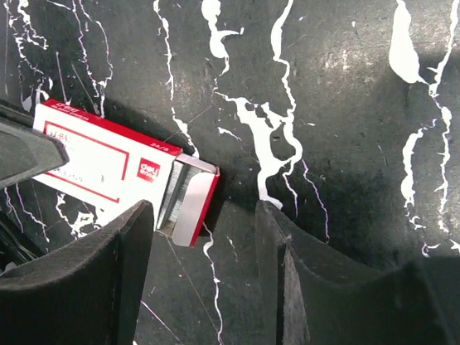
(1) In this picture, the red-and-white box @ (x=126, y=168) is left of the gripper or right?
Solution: left
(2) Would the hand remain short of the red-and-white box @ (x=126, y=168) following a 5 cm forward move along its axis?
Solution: No.
